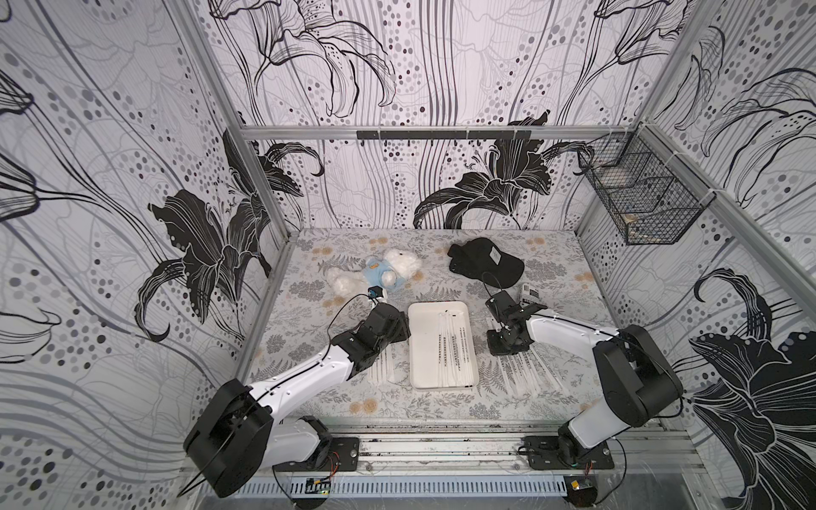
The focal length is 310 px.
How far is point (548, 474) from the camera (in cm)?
72.5
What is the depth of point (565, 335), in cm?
56.9
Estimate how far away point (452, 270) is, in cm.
111.6
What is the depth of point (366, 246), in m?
1.203
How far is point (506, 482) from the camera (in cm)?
71.9
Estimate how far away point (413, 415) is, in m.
0.815
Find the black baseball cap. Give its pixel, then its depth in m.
(480, 259), 1.074 m
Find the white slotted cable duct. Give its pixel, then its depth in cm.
(512, 487), 71.2 cm
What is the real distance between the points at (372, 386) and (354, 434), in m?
0.122
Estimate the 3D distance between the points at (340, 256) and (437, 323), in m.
0.456
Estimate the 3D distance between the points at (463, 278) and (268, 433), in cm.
74.3
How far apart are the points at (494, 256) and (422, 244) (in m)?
0.285
